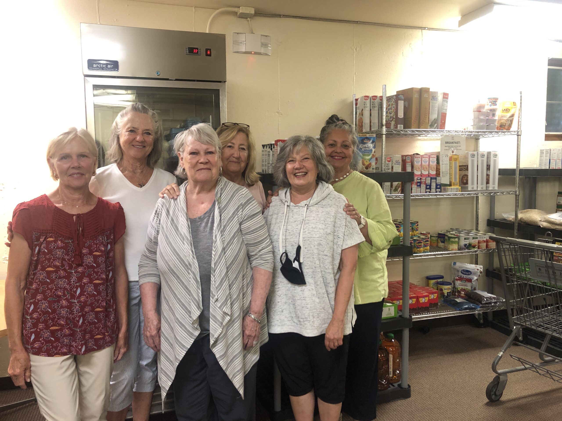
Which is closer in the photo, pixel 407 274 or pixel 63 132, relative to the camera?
pixel 63 132

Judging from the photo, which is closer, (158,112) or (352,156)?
(352,156)

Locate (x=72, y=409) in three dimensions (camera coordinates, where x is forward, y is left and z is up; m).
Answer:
(1.52, 0.77, -0.74)

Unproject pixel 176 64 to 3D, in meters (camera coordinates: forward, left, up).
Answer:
(2.49, 0.64, 0.89)

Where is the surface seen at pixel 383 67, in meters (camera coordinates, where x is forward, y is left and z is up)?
(3.48, -0.87, 1.22)

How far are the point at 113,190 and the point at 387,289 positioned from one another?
4.78 ft

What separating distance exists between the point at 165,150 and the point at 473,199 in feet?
9.17

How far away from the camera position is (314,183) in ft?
6.02

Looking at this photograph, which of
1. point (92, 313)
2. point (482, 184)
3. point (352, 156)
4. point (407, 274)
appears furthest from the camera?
point (482, 184)

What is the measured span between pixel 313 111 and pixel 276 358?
212 centimetres

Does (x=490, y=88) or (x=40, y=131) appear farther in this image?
(x=490, y=88)

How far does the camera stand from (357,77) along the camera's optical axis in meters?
3.43

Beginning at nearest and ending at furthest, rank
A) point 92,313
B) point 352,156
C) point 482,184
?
point 92,313
point 352,156
point 482,184

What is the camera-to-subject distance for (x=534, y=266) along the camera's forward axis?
2312 mm

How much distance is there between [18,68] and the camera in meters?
2.70

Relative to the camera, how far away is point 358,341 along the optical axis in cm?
213

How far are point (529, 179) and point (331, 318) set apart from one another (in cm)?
311

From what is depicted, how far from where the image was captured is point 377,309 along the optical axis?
2.10 metres

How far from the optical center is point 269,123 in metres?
3.24

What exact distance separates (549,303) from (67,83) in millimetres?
3407

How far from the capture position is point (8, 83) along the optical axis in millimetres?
2691

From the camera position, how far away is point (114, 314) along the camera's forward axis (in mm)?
1663

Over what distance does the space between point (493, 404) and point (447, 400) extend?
273mm
